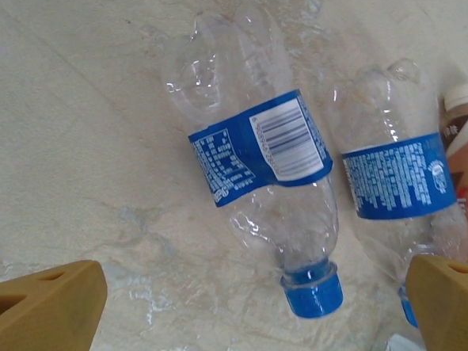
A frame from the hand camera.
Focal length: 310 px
Is the claim 'the blue cap @ (313, 293) is not on the right side of the photo' correct?
no

Measuring in pixels up from the bottom edge of the photo, is the blue-capped bottle @ (264, 160) at a lesser height than the blue cap @ (313, 293)?
no

Of the right or left border of the picture, which does the blue cap @ (313, 293) sit nearer to?
right

